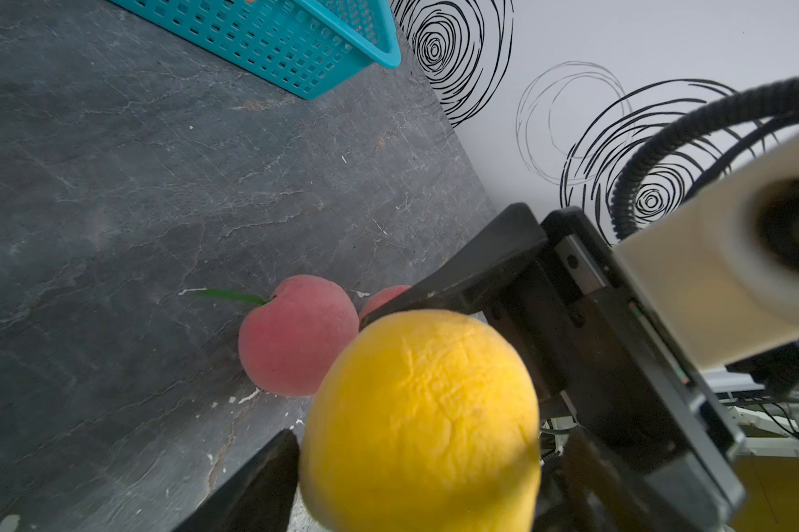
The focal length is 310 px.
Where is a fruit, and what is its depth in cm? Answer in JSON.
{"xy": [422, 427], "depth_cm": 7.5}
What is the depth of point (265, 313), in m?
0.184
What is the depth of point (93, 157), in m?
0.191
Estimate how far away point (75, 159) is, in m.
0.184
